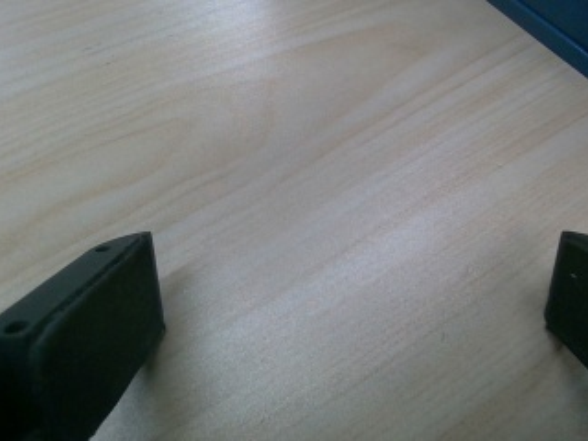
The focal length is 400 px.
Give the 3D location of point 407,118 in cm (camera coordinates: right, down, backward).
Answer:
(3.6, -3.2, -12.4)

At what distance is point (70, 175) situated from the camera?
11.9 centimetres

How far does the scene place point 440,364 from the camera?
0.299 feet

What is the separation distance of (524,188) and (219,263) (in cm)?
8.8

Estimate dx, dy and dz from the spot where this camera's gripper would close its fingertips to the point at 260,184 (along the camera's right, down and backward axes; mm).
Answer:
(-25, -18, -2)

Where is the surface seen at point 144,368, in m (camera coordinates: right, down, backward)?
(-0.035, 0.034, -0.094)

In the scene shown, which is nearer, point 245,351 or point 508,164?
point 245,351

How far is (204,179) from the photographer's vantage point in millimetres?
117

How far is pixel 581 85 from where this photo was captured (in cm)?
12.7

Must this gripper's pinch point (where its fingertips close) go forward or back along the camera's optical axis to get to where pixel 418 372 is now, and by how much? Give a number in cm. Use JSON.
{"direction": "back", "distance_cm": 2.2}

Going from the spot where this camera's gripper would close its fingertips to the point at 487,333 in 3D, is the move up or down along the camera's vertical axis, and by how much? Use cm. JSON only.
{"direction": "down", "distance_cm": 2.0}

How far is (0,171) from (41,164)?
12mm

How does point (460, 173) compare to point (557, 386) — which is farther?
point (460, 173)

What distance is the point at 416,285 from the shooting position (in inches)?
3.93

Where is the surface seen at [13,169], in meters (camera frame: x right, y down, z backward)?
(-0.083, -0.015, -0.121)

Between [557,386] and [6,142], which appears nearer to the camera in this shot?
[557,386]

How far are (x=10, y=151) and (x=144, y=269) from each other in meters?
0.078

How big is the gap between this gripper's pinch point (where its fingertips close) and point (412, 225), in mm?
19

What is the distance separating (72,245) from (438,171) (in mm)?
104

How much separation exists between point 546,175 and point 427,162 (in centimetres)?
3.5

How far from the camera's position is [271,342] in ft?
0.313

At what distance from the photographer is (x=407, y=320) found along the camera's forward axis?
9.6 centimetres

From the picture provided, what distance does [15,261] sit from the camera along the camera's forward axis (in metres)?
0.108

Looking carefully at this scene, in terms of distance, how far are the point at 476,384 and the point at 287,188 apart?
6.9cm

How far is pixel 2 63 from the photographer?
0.142m
